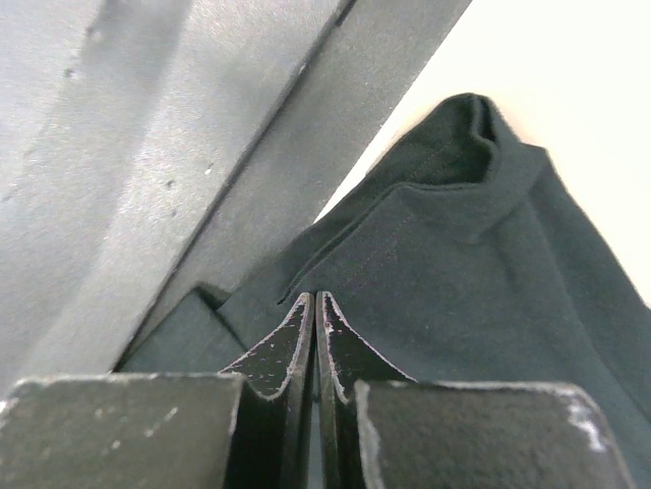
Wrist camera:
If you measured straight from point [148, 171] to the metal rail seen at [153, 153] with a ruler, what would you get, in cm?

0.7

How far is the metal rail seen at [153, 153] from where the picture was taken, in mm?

138

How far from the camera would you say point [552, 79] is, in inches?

5.9

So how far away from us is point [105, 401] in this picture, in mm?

33

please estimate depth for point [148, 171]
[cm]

14.0

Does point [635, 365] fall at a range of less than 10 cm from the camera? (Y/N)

N.

